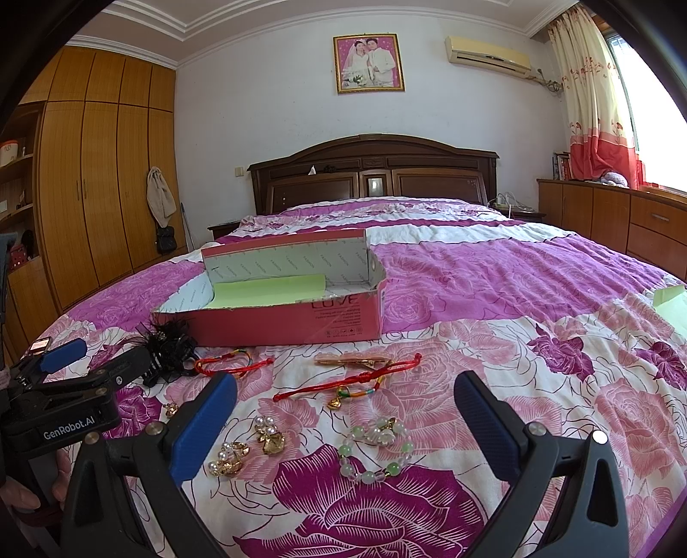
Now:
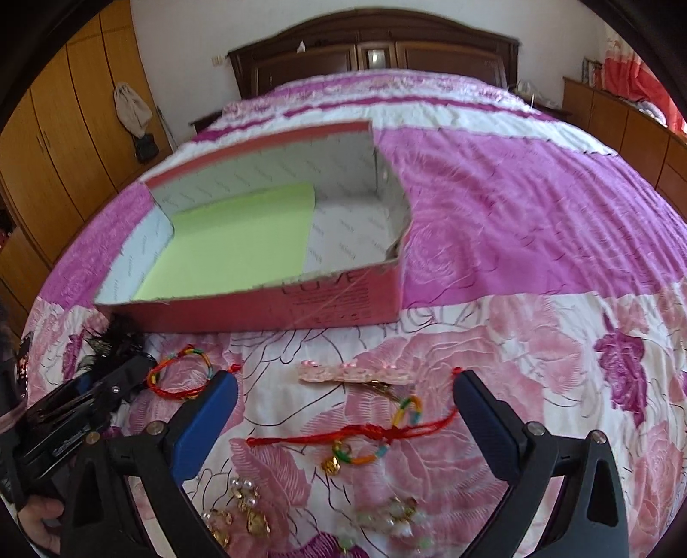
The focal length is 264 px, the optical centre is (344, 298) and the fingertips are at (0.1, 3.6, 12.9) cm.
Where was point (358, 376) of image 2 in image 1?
[353, 360]
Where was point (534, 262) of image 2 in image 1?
[472, 304]
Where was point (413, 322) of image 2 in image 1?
[389, 339]
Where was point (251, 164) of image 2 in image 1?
[284, 254]
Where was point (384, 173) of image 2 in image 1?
[373, 264]
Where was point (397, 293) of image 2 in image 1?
[378, 319]
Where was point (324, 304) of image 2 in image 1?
[334, 318]
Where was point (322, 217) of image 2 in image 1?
[330, 292]
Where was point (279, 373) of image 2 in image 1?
[301, 361]
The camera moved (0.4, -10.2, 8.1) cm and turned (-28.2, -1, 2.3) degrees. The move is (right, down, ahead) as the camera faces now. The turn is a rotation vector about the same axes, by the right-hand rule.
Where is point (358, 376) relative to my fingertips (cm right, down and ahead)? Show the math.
In image 1: (353, 360)
Lens distortion: small
With the camera's turn undone = (353, 360) rotated by (28.2, 1, -2.3) degrees = (358, 227)
Disparity in y = 227 − 376 = -149 px
Pixels from centre = 227 − 298 = -71 px
Depth = (focal length × move down − pixels from centre × move ahead) ÷ disparity = (264 × (-10.2) − (-71) × 8.1) ÷ (-149) = (-2692.8 − (-575.1)) ÷ (-149) = -2117.7 ÷ (-149) = 14.2 cm
Right of the camera = (x − centre x) × depth ÷ focal length = (358 − 344) × 14.2 ÷ 264 = 0.8 cm
Down from the camera = (y − centre y) × depth ÷ focal length = (376 − 298) × 14.2 ÷ 264 = 4.2 cm
Offset = (right, down, depth) − fingertips = (0.8, 4.2, 14.2) − (0.1, 3.6, 12.9) = (0.7, 0.6, 1.3) cm
If I closed now, would that point be between the fingertips? maybe
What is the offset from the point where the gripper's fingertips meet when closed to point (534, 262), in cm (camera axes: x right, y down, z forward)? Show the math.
In image 1: (472, 304)
Lens distortion: too large to triangulate
Estimated depth ≈ 16.3 cm
Right of the camera ≈ 14.6 cm
Down from the camera ≈ -2.8 cm
Offset = (right, down, depth) − fingertips = (14.6, -2.8, 16.3) − (0.1, 3.6, 12.9) = (14.5, -6.4, 3.4) cm
If I closed now, would that point be between the fingertips? no
